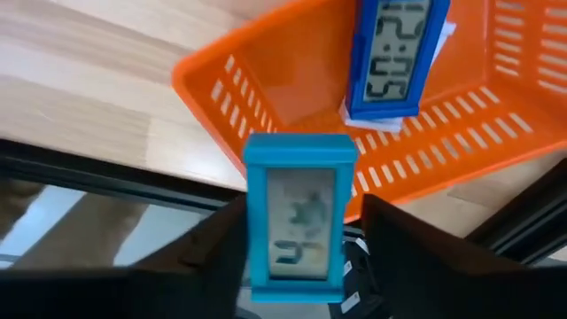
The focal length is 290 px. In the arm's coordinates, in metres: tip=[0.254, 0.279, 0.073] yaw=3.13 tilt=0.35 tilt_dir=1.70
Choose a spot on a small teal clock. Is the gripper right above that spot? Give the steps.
Small teal clock: at (299, 221)
Spot straight below the gripper: (310, 206)
Offset right in the picture ≈ -0.005 m
Offset up in the picture ≈ 0.008 m, ignoring height (the point only appears below the landing spot because of the viewpoint)
Picture right, in the arm's axes = (cos(yaw), sin(yaw)) = (cos(3.13), sin(3.13)) = (-1.000, 0.012)
Picture up, in the arm's axes = (-sin(yaw), cos(yaw)) = (-0.012, -1.000)
Move = offset right · picture right + offset up · picture up = -0.005 · (-1.000, 0.012) + 0.008 · (-0.012, -1.000) = (0.005, -0.008) m
Goal = tip + move = (0.254, 0.279) + (0.005, -0.008) = (0.259, 0.271) m
Distance to move = √(0.005² + (-0.008)²) = 0.009 m
Lined up (within 0.02 m)? 0.009 < 0.02, so yes
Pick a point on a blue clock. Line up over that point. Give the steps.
Blue clock: at (400, 53)
Spot straight below the gripper: (310, 206)
Offset right in the picture ≈ 0.049 m
Offset up in the picture ≈ 0.036 m
Picture right, in the arm's axes = (cos(yaw), sin(yaw)) = (cos(3.13), sin(3.13)) = (-1.000, 0.012)
Picture up, in the arm's axes = (-sin(yaw), cos(yaw)) = (-0.012, -1.000)
Move = offset right · picture right + offset up · picture up = 0.049 · (-1.000, 0.012) + 0.036 · (-0.012, -1.000) = (-0.049, -0.035) m
Goal = tip + move = (0.254, 0.279) + (-0.049, -0.035) = (0.205, 0.244) m
Distance to move = √((-0.049)² + (-0.035)²) = 0.060 m
Lined up before moving (within 0.02 m)? 0.060 ≥ 0.02, so no
